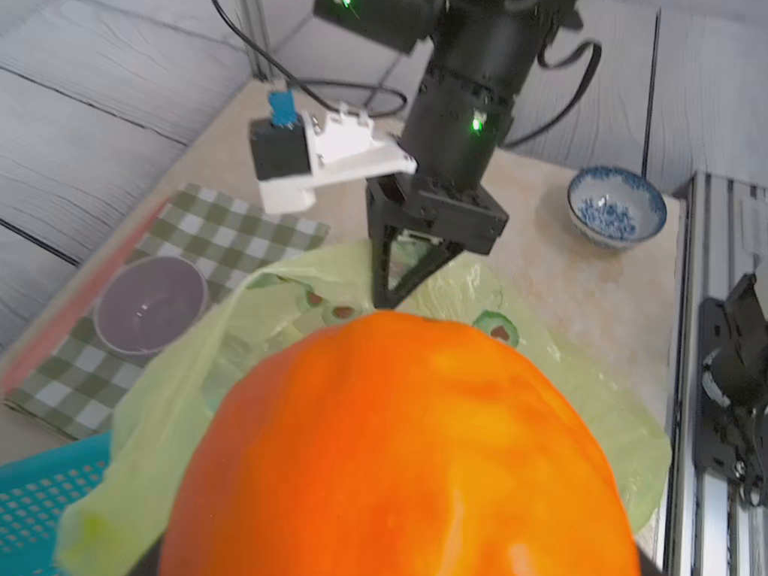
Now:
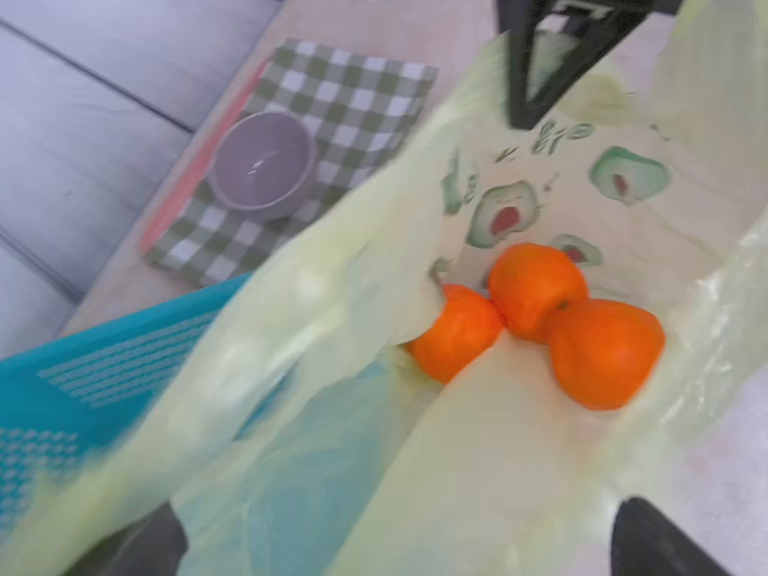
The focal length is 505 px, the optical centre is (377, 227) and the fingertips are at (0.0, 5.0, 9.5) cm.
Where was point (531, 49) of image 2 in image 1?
[388, 256]
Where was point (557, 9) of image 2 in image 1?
[404, 235]
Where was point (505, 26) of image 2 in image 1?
[370, 233]
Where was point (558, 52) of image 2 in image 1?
[415, 253]
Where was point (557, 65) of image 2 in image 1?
[414, 263]
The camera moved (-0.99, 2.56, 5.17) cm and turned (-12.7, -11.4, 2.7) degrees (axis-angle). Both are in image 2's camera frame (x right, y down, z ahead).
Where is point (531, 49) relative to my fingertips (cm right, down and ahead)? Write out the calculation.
In image 1: (388, 256)
Lens distortion: small, but non-square pixels can throw off triangulation
Depth ~ 24.1 cm
Right of the camera ~ 7.3 cm
Down from the camera ~ -8.0 cm
From the fingertips = (right, down, depth) - fingertips = (7.3, -8.0, 24.1) - (0.0, 5.0, 9.5) = (7.3, -13.0, 14.6) cm
Between the fingers? no
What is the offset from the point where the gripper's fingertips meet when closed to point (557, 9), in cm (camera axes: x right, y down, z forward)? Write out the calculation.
In image 1: (404, 235)
Lens distortion: small, but non-square pixels can throw off triangulation
Depth ~ 22.5 cm
Right of the camera ~ 8.0 cm
Down from the camera ~ -9.1 cm
From the fingertips = (right, down, depth) - fingertips = (8.0, -9.1, 22.5) - (0.0, 5.0, 9.5) = (8.0, -14.1, 13.0) cm
Between the fingers? no
